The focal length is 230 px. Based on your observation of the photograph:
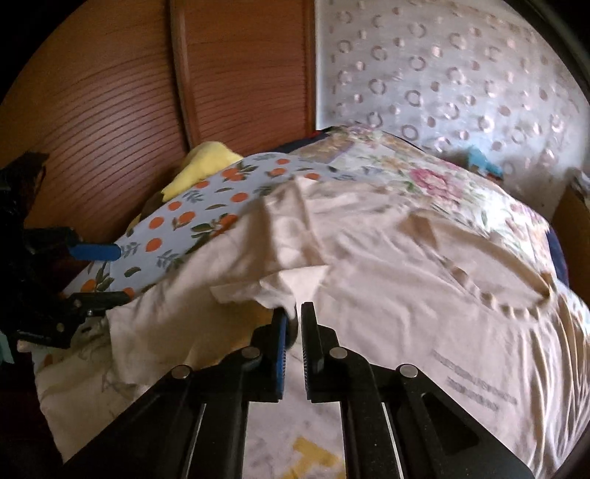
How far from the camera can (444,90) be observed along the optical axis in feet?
3.566

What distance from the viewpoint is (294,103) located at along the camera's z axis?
3.098 feet

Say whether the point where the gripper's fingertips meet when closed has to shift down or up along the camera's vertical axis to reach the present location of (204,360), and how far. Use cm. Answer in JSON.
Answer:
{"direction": "down", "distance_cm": 3.8}

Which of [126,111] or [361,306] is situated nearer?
[361,306]

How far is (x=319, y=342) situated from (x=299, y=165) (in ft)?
0.981

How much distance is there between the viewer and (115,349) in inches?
4.93

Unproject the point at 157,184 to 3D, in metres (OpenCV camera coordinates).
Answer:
(-0.465, -0.222, 0.642)

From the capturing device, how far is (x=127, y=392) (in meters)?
0.106

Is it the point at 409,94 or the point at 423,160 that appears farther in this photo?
the point at 409,94

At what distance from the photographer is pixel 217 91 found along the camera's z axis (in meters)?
0.619

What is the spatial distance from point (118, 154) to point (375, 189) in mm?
690

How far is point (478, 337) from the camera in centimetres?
13.0

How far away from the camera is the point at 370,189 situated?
256 millimetres

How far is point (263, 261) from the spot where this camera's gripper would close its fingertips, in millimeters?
67

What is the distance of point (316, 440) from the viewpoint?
0.320 ft

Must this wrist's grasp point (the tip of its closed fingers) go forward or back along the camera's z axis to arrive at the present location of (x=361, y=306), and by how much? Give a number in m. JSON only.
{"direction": "forward", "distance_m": 0.027}

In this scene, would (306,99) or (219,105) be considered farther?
(306,99)

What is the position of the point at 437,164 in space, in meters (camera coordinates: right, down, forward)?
(0.727, -0.437, 0.943)

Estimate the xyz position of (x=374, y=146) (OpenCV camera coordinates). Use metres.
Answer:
(0.391, -0.517, 1.009)

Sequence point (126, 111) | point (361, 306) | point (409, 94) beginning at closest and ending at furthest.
point (361, 306)
point (126, 111)
point (409, 94)

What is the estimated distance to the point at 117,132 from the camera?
438mm

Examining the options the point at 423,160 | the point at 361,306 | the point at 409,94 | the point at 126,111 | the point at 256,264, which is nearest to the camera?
the point at 361,306

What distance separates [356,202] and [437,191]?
74.2 cm

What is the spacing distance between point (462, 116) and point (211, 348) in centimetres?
193.8

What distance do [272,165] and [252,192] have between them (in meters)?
0.078

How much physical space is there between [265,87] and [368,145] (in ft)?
1.848

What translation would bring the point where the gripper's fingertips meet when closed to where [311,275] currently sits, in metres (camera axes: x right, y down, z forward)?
(0.011, -0.018, 0.042)
